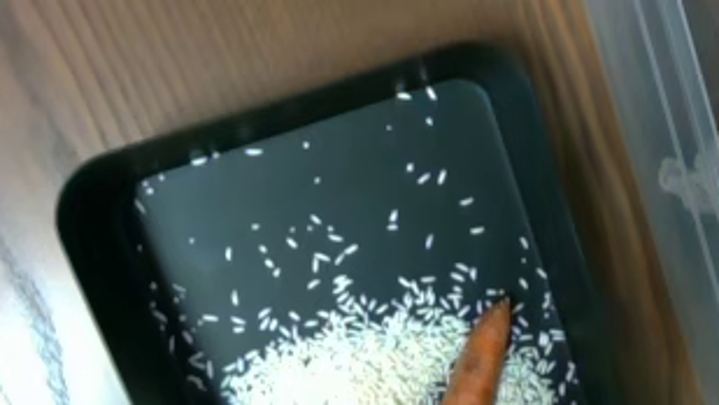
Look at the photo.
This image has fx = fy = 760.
Prompt: At what distance from the camera does point (436, 17) appear? Give it in cm. Number only.
Response: 34.1

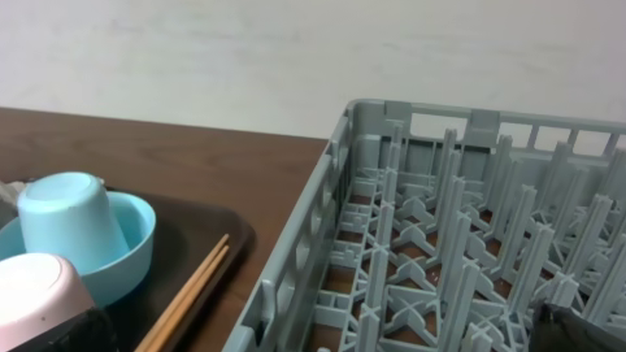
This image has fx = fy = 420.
Prompt: At what distance from the camera does point (544, 142) appear? Give it in cm. Number only.
Response: 49.0

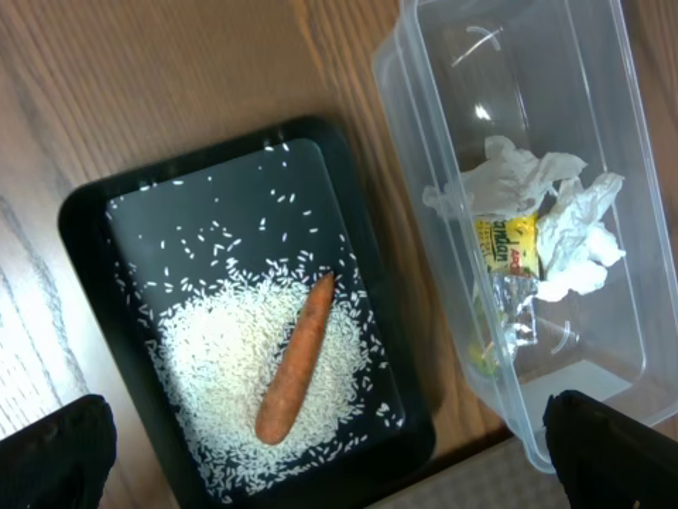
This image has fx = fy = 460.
Prompt: At what distance from the camera does point (504, 434) appear? Give it in cm. Number only.
Response: 41.0

